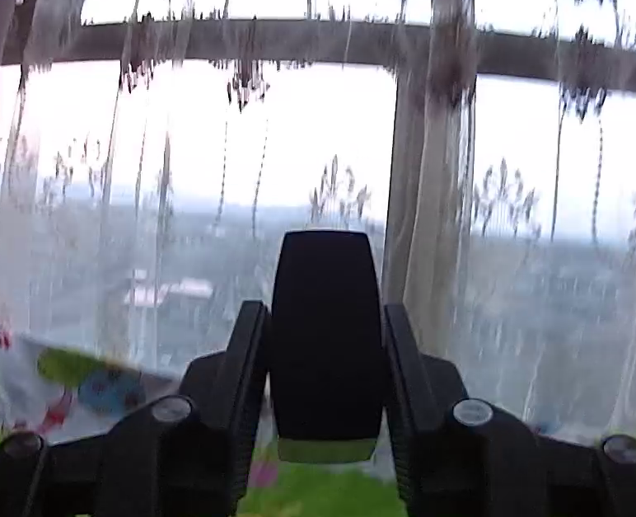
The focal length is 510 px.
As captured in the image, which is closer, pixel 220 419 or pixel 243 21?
pixel 220 419

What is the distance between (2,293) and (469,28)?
2.652 feet

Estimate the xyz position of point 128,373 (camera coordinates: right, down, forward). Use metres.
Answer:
(-0.269, 0.172, 0.681)

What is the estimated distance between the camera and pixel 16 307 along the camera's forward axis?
2.366 ft

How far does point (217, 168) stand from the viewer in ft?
2.226

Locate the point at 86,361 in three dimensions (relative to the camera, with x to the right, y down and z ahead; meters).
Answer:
(-0.339, 0.161, 0.686)

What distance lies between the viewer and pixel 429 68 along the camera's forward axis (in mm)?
622

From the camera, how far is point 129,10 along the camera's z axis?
0.681 metres

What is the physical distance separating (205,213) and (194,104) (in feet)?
0.507

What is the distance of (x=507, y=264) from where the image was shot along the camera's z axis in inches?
25.60

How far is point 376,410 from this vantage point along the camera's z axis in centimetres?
9.7

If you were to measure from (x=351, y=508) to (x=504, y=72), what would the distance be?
0.580m

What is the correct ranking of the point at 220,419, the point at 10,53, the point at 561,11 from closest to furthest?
1. the point at 220,419
2. the point at 561,11
3. the point at 10,53

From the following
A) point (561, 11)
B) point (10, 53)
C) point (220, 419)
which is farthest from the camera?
point (10, 53)

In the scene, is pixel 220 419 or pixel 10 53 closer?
pixel 220 419

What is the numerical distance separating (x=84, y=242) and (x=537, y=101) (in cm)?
69.6

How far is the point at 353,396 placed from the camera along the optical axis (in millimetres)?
98

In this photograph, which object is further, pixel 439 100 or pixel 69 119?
pixel 69 119

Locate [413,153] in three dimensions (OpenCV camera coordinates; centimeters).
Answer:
(12.9, -14.0, 66.8)

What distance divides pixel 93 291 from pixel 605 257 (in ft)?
2.435

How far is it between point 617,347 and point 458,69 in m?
0.448

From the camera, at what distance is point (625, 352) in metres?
0.622

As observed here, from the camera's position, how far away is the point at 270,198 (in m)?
0.674
